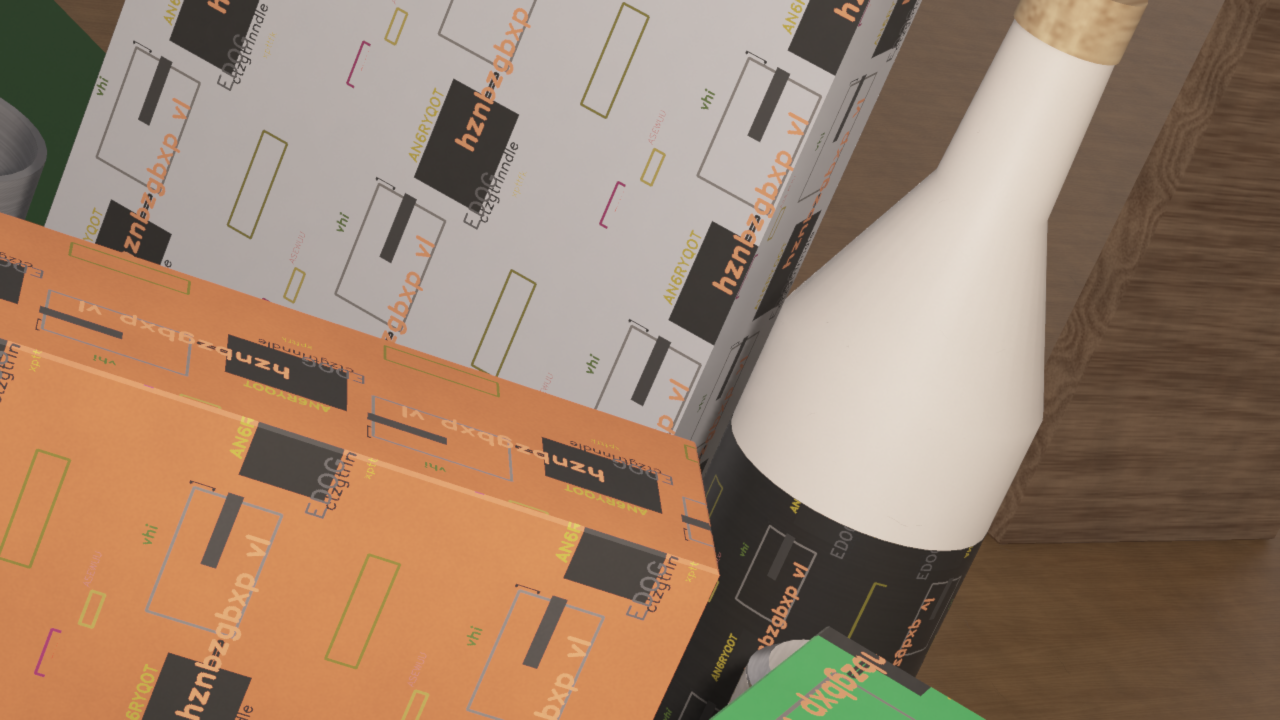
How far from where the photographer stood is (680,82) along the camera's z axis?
0.941 metres

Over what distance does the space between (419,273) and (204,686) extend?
28.2 centimetres

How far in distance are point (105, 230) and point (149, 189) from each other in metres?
0.020

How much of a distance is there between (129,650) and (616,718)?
0.101 meters

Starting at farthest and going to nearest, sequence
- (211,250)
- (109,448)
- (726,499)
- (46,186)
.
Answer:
(46,186), (211,250), (726,499), (109,448)

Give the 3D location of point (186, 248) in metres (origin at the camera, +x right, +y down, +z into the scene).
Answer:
(-0.131, -0.032, 1.012)

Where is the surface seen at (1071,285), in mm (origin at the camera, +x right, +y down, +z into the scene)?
(510, -88, 4151)

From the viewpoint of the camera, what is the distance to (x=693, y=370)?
95.9 cm

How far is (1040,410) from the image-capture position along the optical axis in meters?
0.935

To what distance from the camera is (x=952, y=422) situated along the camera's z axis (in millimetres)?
909

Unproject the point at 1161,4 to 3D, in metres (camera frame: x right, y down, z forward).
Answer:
(0.817, -0.557, 5.502)

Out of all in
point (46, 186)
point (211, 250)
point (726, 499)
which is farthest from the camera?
point (46, 186)

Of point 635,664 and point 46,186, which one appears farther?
point 46,186

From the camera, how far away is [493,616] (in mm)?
716

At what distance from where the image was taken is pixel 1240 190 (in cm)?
329.9

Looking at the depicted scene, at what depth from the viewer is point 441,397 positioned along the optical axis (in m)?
0.737

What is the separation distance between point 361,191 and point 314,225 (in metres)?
0.019

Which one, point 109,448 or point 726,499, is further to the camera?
point 726,499

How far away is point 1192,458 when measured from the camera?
350.3cm

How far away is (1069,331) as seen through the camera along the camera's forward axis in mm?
3331

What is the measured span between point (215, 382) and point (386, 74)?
285 mm

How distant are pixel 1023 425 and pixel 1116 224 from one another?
7.864 ft

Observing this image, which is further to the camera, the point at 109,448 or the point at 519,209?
the point at 519,209
